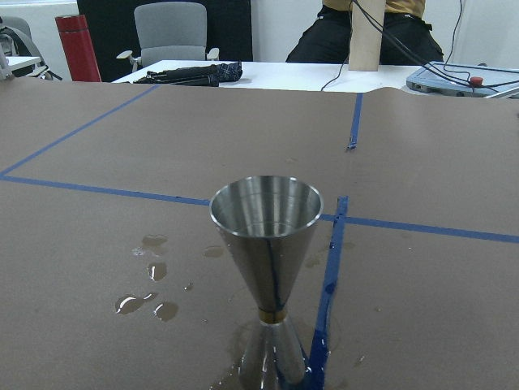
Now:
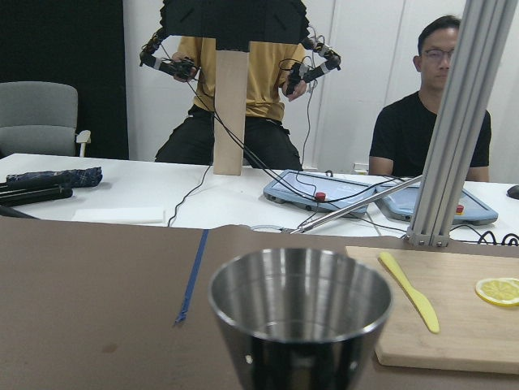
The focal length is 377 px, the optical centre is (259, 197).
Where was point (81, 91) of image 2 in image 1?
[209, 8]
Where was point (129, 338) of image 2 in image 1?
[306, 156]
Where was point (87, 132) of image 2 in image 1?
[216, 50]
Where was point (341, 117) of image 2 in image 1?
[490, 19]
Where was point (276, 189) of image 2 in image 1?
[421, 78]
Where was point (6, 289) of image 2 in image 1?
[192, 125]
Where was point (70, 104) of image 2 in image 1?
[201, 22]
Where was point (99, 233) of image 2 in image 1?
[258, 94]
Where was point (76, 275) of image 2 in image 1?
[247, 119]
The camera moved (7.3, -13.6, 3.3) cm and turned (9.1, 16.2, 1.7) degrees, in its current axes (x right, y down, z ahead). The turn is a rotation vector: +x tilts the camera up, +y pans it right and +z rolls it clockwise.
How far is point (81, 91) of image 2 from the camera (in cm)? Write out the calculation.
In image 1: (209, 8)
Lens distortion: small
Without the rotation = (209, 8) rotated by (-9.1, -16.2, -1.7) degrees = (95, 70)
Parallax in y = 70 - 91 = -21 px
Pixels from centre = 70 - 197 = -127 px
Depth = (focal length * move down - pixels from centre * move ahead) / parallax = (377 * (-13.6) - (-127) * 3.3) / (-21) = (-5127.2 - (-419.1)) / (-21) = -4708.1 / (-21) = 224.2 cm
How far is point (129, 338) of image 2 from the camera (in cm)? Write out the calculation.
In image 1: (306, 156)
Lens distortion: small
Without the rotation = (306, 156) rotated by (-9.1, -16.2, -1.7) degrees = (198, 217)
Parallax in y = 217 - 338 = -121 px
Pixels from centre = 217 - 197 = 20 px
Depth = (focal length * move down - pixels from centre * move ahead) / parallax = (377 * (-13.6) - 20 * 3.3) / (-121) = (-5127.2 - 66) / (-121) = -5193.2 / (-121) = 42.9 cm
